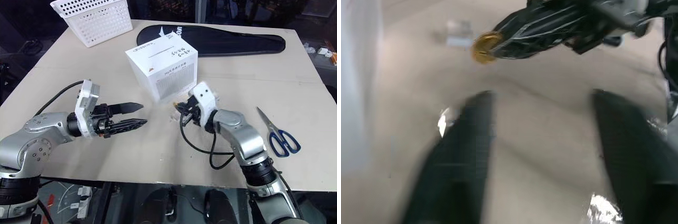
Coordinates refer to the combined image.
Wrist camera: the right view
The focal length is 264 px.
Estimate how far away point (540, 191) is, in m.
0.20
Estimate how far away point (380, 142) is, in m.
0.19
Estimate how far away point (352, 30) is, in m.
0.12
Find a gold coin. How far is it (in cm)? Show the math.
Location: (483, 47)
Opposite edges: (481, 63), (490, 31)
Apparent size = √((490 − 481)² + (63 − 31)²) = 33 px
Physical size ≈ 2.2 cm
Distance = focal length × physical size ÷ apparent size = 264 × 2.2 ÷ 33 = 17.6 cm
